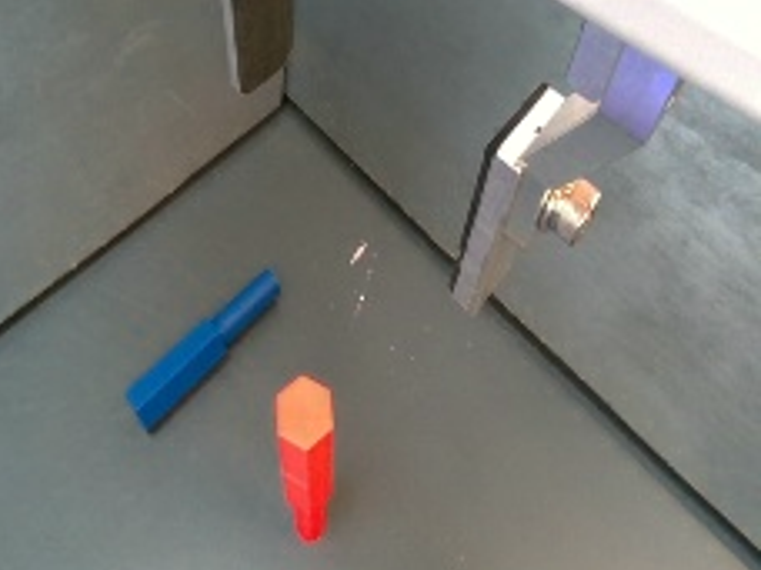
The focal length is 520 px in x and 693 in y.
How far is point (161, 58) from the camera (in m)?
0.36
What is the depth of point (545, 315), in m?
0.31
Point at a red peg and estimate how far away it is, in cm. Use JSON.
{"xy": [305, 408], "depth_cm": 19.2}
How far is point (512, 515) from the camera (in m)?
0.27
